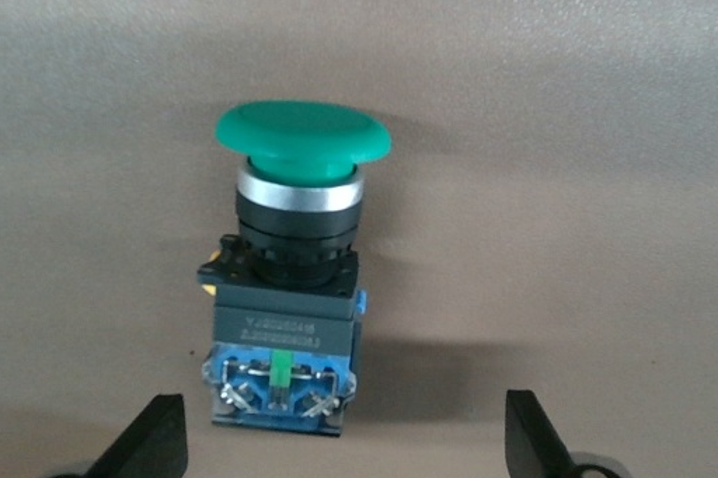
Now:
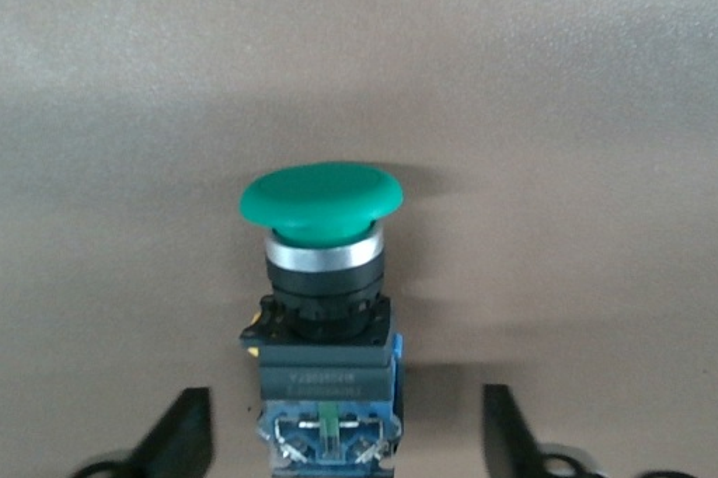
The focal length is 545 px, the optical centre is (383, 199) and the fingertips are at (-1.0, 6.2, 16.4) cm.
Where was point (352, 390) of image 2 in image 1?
[311, 341]
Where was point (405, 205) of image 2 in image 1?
[391, 156]
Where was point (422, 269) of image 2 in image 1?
[395, 228]
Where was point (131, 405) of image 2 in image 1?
[62, 336]
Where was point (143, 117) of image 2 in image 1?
[115, 22]
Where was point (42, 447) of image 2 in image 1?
out of view
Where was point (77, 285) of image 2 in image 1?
[16, 199]
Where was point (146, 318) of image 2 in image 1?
[91, 245]
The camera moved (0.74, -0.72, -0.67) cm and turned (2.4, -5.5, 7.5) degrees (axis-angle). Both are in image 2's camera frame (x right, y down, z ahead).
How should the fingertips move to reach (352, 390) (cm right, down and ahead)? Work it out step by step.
Match in image 1: (311, 341)
Lens distortion: small
Without the rotation = (311, 341) rotated by (-2.4, 5.5, -7.5) degrees = (384, 369)
Disparity in x = 384 - 352 = 32 px
Pixels from centre = 384 - 383 = 1 px
Depth = (focal length * move right - pixels from centre * move ahead) / disparity = (545 * 0.74 - 1 * (-0.67)) / 32 = (403.3 - (-0.67)) / 32 = 403.97 / 32 = 12.6 cm
Right of the camera = (x - centre x) * depth / focal length = (352 - 383) * 12.6 / 545 = -0.7 cm
Down from the camera = (y - centre y) * depth / focal length = (390 - 199) * 12.6 / 545 = 4.4 cm
From the fingertips = (right, down, depth) - fingertips = (-0.7, 4.4, 12.6) - (-1.0, 6.2, 16.4) = (0.3, -1.8, -3.8) cm
Would closing now pinch that exact spot? no
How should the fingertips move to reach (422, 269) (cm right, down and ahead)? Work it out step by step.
Match in image 1: (395, 228)
Lens distortion: small
Without the rotation = (395, 228) rotated by (-2.4, 5.5, -7.5) degrees = (453, 246)
Disparity in x = 453 - 422 = 31 px
Pixels from centre = 453 - 383 = 70 px
Depth = (focal length * move right - pixels from centre * move ahead) / disparity = (545 * 0.74 - 70 * (-0.67)) / 31 = (403.3 - (-46.9)) / 31 = 450.2 / 31 = 14.5 cm
Right of the camera = (x - centre x) * depth / focal length = (422 - 383) * 14.5 / 545 = 1.0 cm
Down from the camera = (y - centre y) * depth / focal length = (269 - 199) * 14.5 / 545 = 1.9 cm
From the fingertips = (right, down, depth) - fingertips = (1.0, 1.9, 14.5) - (-1.0, 6.2, 16.4) = (2.0, -4.3, -1.9) cm
Would closing now pinch that exact spot? no
